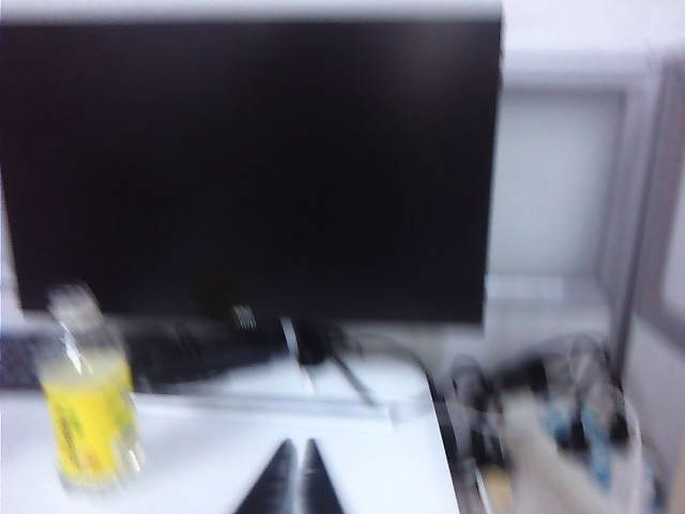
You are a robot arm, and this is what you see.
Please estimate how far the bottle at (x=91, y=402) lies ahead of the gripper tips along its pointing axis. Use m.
0.204
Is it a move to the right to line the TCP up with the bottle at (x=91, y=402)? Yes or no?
No.
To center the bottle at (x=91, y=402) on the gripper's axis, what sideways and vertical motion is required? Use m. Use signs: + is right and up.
[-0.199, -0.220]
